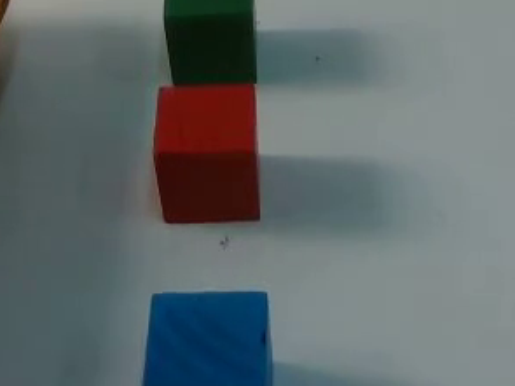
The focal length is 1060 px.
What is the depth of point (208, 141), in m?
0.505
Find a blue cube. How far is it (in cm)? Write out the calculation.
Position in the image: (210, 369)
Opposite edges: (143, 373), (271, 373)
Apparent size = 271 - 143 = 128 px
True size ≈ 5.0 cm
Depth = focal length · true size / apparent size = 1060 · 5.0 / 128 = 41.4 cm
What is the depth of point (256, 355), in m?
0.421
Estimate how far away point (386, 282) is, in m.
0.508
